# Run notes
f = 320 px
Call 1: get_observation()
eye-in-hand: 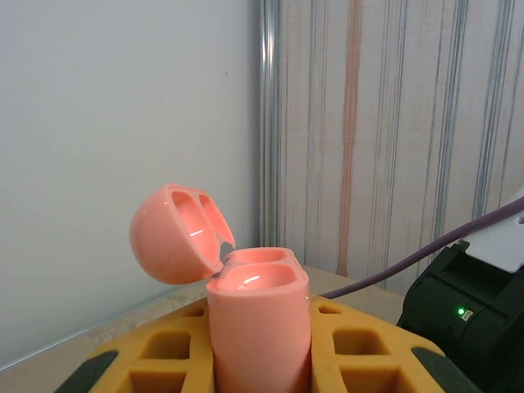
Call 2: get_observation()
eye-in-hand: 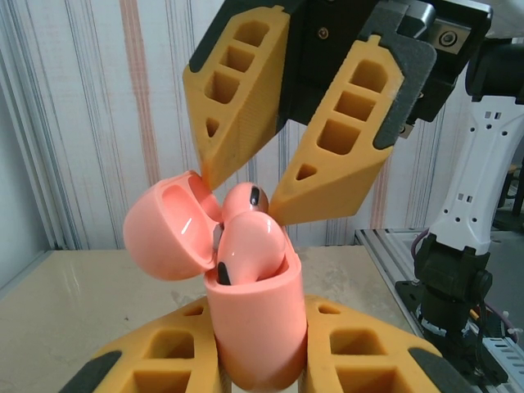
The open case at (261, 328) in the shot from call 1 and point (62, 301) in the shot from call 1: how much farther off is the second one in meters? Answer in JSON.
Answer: {"answer_m": 0.583}
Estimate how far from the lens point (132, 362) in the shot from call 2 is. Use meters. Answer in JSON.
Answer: {"answer_m": 0.059}
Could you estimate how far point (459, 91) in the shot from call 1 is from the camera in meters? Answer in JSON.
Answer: {"answer_m": 0.666}
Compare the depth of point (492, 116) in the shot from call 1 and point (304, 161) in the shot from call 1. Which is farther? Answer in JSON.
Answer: {"answer": "point (304, 161) in the shot from call 1"}
